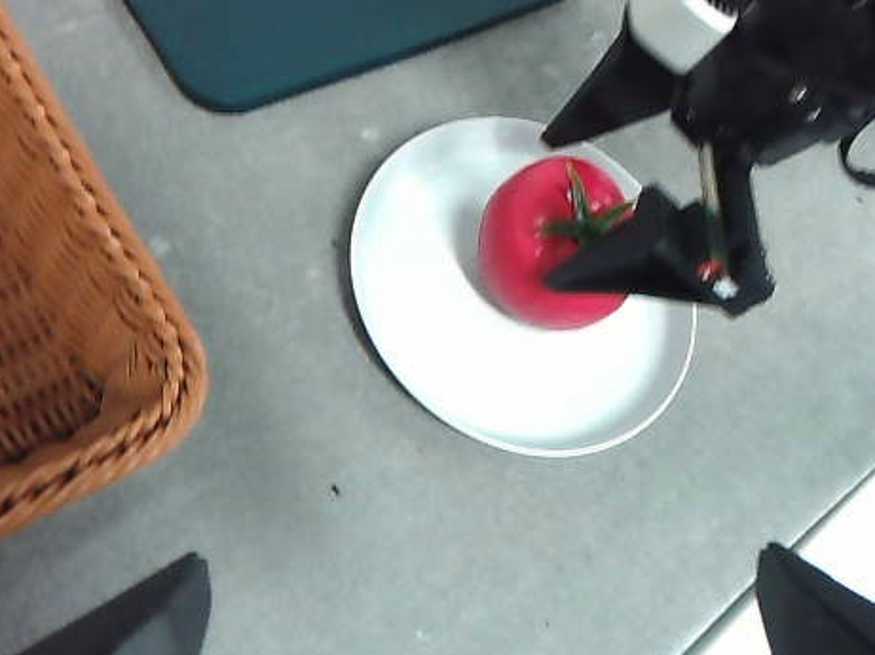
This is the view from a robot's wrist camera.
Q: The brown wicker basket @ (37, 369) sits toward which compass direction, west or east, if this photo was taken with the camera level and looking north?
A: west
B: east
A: A
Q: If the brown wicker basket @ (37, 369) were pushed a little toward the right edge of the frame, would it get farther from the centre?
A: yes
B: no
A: B
